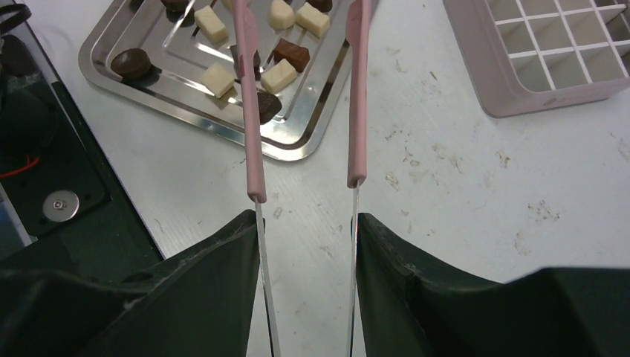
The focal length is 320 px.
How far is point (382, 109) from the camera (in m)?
0.355
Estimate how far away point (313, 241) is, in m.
0.311
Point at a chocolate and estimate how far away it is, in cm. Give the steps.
Pixel: (292, 52)
Edges: (275, 47), (307, 62)
Size in pixels = √((307 - 275)² + (62 - 47)²) = 35 px
Real size ≈ 3.7 cm
Distance = focal length · real size / size in pixels = 320 · 3.7 / 35 = 33.8 cm
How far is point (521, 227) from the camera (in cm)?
34.0
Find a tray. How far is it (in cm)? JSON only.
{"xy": [137, 24], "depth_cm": 34.5}
